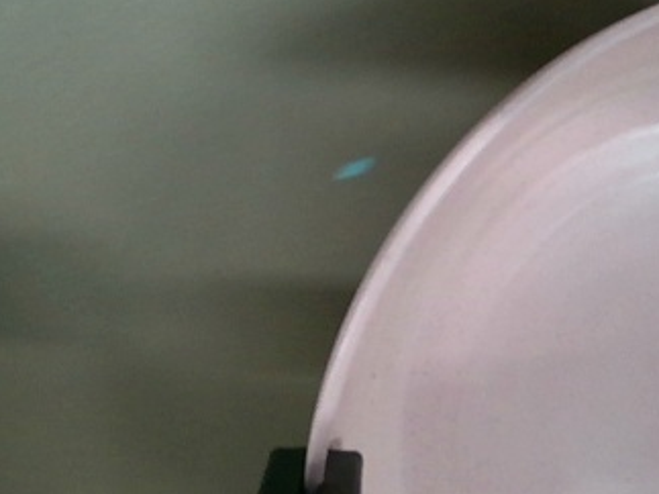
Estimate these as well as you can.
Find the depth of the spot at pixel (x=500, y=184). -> It's 16.3 centimetres away.
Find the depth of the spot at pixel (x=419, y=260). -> It's 16.0 centimetres away.
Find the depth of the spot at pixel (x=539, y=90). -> It's 14.0 centimetres away.
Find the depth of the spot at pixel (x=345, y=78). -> It's 21.1 centimetres away.
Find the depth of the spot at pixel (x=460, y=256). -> It's 16.8 centimetres away.
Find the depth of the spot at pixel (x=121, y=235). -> It's 23.0 centimetres away.
